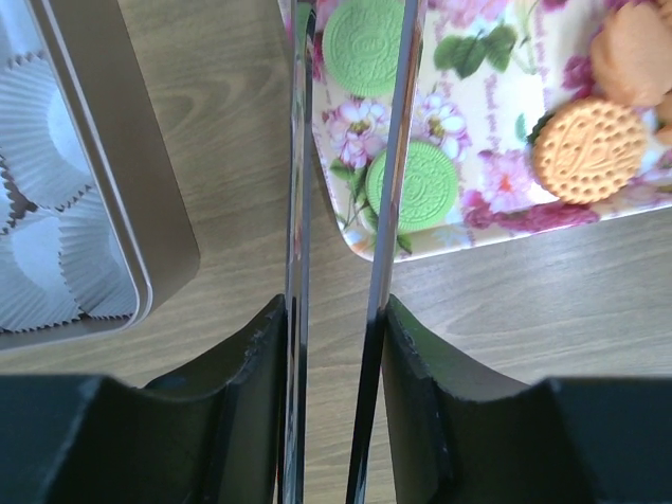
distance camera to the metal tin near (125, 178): 18.5 centimeters
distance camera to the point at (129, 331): 26.2 centimeters
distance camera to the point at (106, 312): 22.3 centimeters
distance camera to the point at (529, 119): 19.6 centimeters
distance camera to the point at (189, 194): 23.0 centimeters
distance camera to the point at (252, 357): 9.1 centimeters
